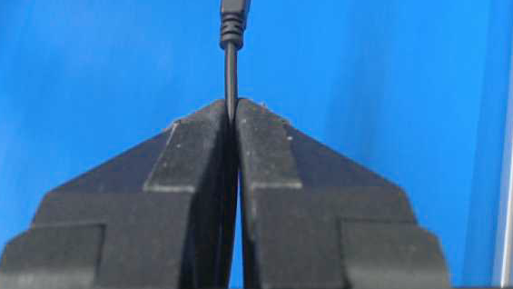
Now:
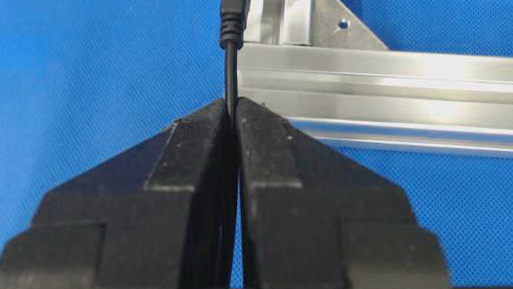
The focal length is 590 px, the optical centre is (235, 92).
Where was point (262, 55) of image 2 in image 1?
out of view
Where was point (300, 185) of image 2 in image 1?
on the gripper
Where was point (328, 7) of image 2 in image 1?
out of view
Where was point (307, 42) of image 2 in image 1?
out of view
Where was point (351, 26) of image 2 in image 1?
out of view
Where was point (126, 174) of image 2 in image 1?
on the gripper
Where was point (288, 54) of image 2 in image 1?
out of view
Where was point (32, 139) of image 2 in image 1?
out of view
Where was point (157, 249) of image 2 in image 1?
on the gripper
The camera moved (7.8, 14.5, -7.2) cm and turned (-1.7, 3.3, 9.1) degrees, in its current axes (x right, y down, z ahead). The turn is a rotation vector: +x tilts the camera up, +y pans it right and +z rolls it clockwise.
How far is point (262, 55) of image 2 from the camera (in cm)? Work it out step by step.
Same point in image 1: out of view, so can't triangulate
Estimated depth ≈ 21.8 cm
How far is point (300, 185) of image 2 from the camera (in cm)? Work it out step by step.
Same point in image 1: it moves with the camera, so can't triangulate
Estimated depth ≈ 8.4 cm
